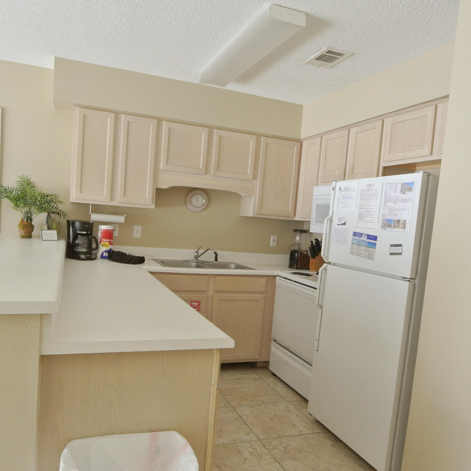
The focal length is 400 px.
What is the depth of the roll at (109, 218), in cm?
344.9
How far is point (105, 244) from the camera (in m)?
3.400
